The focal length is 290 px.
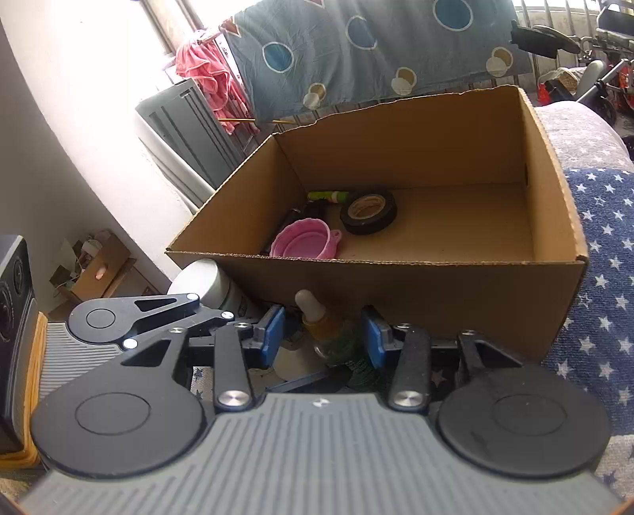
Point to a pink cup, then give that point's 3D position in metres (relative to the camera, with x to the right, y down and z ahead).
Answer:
[306, 239], at (-0.019, -0.005, 0.383)

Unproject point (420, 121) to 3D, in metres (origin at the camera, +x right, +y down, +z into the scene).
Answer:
(0.117, -0.143, 0.315)

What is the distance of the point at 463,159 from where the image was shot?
324mm

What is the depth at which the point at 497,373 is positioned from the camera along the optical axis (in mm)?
62

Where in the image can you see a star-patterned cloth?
[597,285]

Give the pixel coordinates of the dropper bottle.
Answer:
(333, 337)

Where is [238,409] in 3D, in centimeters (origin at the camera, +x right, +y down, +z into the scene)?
(-1.8, 3.6, 5.5)

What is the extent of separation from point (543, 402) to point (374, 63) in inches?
78.02

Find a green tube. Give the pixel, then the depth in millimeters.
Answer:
[329, 195], 434 millimeters

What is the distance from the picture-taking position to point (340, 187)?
1.445 feet

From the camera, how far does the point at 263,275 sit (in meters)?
0.22

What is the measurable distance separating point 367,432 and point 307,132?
0.39 m

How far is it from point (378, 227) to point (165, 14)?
9.051 feet

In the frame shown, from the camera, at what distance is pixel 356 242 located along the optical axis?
36.1cm

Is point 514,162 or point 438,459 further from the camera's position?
point 514,162

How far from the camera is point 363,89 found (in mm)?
1770

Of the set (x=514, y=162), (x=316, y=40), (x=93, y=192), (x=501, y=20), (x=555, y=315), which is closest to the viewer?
(x=555, y=315)

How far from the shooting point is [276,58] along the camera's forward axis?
1.76m

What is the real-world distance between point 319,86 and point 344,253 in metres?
1.85

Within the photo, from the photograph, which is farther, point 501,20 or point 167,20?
point 167,20

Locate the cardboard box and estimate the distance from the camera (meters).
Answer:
[436, 285], 0.133 meters

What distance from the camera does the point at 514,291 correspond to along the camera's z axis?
118 millimetres
